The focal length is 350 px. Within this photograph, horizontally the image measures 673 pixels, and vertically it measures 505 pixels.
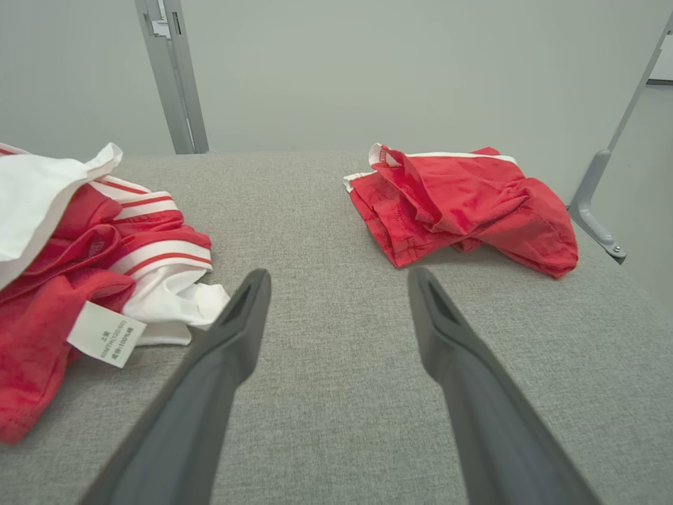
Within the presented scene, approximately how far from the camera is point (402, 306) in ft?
0.81

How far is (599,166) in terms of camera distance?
2.913 ft

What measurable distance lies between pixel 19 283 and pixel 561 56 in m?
0.92

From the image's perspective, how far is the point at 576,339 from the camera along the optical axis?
0.24 metres

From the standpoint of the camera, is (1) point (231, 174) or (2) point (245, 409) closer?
(2) point (245, 409)

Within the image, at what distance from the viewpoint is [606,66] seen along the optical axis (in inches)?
28.67

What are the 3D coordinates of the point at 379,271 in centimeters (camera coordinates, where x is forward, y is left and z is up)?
(27.2, -3.4, -1.5)

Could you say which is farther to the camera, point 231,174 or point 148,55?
point 148,55

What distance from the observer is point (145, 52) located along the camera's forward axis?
1.926ft

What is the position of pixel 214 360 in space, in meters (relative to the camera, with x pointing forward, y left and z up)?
(0.076, 0.027, -0.024)

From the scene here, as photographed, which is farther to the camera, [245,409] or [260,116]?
[260,116]

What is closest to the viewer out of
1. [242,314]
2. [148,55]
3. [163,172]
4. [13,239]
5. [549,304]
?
[242,314]

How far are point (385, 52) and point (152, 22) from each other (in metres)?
0.41

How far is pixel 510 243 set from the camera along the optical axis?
0.28m

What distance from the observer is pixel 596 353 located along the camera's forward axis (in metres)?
0.23

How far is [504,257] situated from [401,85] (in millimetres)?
517

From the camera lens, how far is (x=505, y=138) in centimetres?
80.5

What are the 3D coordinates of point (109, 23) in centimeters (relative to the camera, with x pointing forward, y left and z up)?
(55.2, 38.1, 38.6)

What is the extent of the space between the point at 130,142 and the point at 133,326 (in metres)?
0.64

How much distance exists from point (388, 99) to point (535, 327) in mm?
588

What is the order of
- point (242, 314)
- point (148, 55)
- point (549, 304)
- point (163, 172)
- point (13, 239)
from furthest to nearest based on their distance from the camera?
point (148, 55), point (163, 172), point (549, 304), point (13, 239), point (242, 314)

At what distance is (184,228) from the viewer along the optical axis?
0.27 meters

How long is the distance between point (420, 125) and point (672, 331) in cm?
60.3
